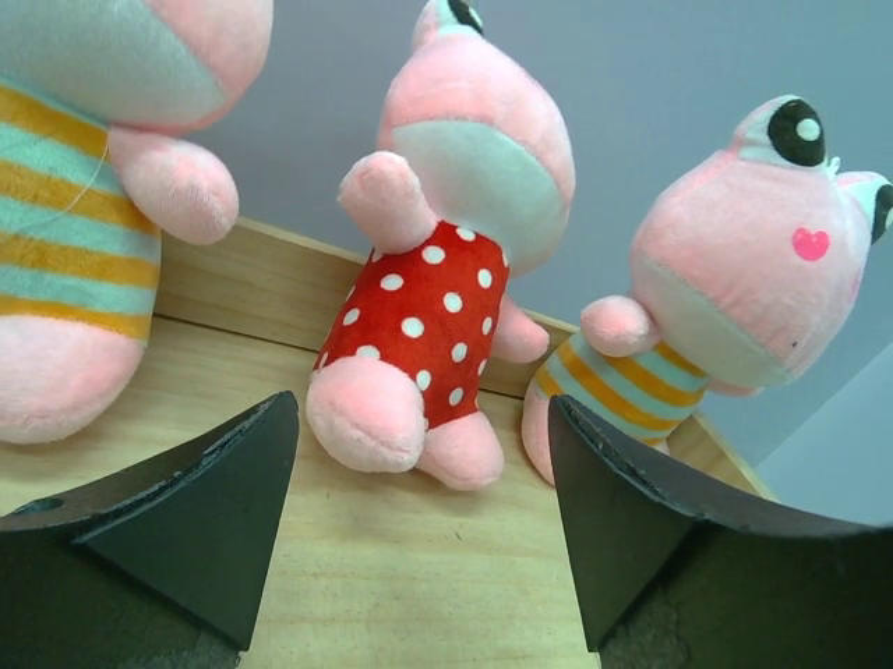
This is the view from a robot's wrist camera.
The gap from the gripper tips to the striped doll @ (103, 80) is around 12 cm.
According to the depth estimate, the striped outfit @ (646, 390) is 26 cm from the camera.
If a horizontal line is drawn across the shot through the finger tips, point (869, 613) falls below it.
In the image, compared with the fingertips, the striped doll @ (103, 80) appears higher.
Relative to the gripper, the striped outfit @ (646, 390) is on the right.
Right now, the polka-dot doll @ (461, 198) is 10 cm from the gripper tips.
